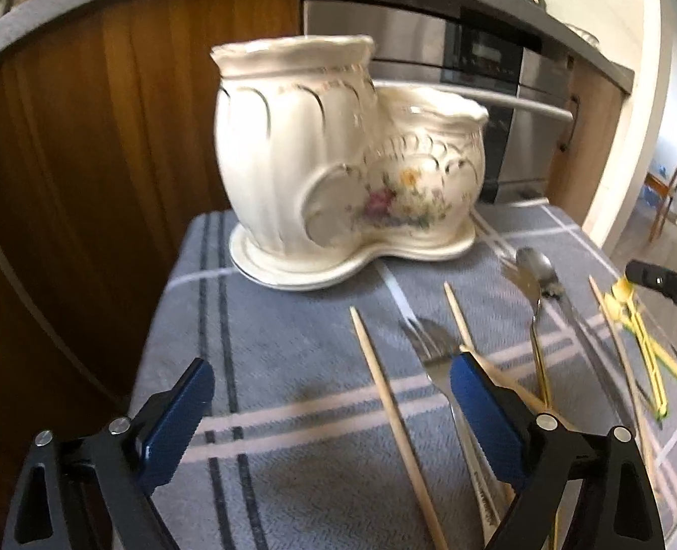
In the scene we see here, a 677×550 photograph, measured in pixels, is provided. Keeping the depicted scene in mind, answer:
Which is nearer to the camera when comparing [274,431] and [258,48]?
[258,48]

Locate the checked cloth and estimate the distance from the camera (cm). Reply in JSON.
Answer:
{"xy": [282, 496], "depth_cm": 11.0}

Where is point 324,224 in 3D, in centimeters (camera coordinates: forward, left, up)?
(16.1, 0.7, 2.6)

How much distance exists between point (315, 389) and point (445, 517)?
0.308 ft

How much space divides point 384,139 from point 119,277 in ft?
1.313

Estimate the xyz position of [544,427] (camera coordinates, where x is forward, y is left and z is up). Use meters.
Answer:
(0.062, -0.055, -0.041)

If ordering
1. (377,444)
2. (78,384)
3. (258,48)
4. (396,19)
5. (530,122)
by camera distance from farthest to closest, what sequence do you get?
1. (530,122)
2. (78,384)
3. (396,19)
4. (377,444)
5. (258,48)

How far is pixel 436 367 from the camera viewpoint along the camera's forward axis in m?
0.164

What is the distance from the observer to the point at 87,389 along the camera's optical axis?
430mm

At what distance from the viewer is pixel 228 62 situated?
0.110 m

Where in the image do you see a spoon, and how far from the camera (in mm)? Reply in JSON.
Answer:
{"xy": [536, 265], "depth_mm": 215}

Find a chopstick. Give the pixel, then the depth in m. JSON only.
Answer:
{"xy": [402, 446], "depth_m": 0.130}

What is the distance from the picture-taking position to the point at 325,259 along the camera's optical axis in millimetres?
186

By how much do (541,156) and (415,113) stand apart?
59.7 centimetres

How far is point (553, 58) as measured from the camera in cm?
43.8

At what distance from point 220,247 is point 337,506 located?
0.204m

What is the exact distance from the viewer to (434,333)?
0.182 m

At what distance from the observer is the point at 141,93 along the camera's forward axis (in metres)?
0.238

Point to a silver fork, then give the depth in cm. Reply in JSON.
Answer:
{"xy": [425, 340], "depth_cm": 17.9}

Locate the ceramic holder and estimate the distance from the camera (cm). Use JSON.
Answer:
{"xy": [332, 164], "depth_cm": 13.6}

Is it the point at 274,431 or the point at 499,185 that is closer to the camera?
the point at 274,431

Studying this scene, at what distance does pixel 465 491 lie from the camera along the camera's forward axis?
0.363ft
